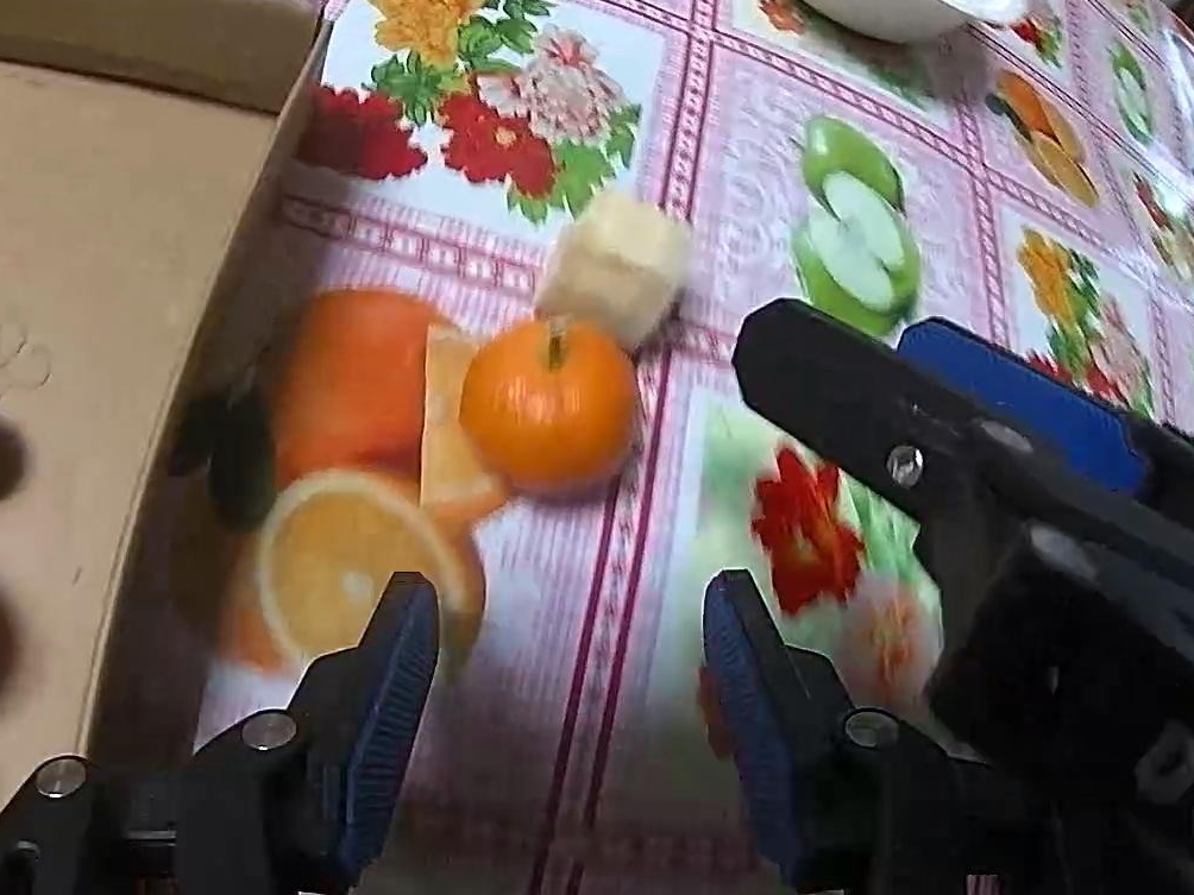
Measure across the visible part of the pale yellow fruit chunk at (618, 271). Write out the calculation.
Physical size ≈ 3.0 cm
Endpoints: (556, 240), (680, 302)
Size in the image = √((680 − 556)² + (302 − 240)²) = 139 px
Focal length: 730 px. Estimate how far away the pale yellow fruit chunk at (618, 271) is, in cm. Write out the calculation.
Distance from the camera = focal length × physical size / size in the image = 730 × 3.0 / 139 = 15.8 cm
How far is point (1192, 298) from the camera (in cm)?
28.5
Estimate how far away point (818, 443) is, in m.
0.104
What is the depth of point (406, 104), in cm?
18.8
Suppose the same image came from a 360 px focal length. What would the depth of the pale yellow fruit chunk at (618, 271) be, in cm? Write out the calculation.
Distance from the camera = focal length × physical size / size in the image = 360 × 3.0 / 139 = 7.8 cm
